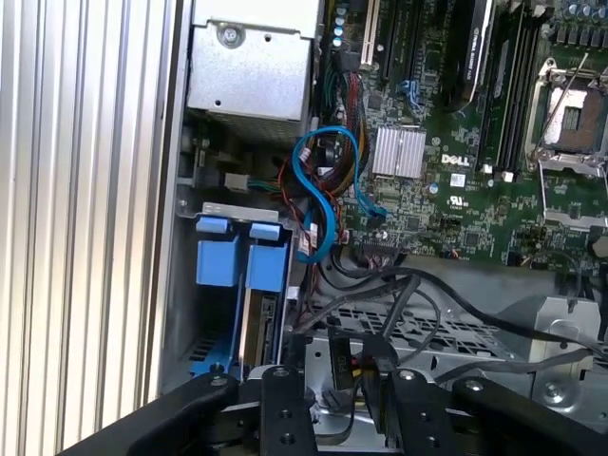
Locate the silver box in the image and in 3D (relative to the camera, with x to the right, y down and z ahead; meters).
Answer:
(253,71), at (-0.028, -0.086, 0.199)

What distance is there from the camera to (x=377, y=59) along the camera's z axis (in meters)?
0.332

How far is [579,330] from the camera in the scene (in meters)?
0.275

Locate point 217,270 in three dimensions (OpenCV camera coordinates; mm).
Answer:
(-51, 22, 219)

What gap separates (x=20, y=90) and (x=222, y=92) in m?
0.288

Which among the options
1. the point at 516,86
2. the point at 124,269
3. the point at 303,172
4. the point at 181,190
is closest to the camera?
the point at 181,190

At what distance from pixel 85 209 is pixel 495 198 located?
15.61 inches

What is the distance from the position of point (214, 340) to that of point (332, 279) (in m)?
0.125

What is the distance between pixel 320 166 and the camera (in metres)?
0.320

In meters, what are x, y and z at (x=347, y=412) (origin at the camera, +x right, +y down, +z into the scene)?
(0.030, 0.127, 0.262)

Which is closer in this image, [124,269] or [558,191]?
[558,191]

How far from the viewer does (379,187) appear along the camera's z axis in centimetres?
34.6

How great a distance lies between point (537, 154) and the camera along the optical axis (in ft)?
1.106

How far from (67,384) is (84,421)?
44 mm

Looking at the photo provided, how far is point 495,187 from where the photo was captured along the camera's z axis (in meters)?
0.347

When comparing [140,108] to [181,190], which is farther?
[140,108]

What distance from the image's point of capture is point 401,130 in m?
0.335

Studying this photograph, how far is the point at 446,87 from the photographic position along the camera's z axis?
30.3cm
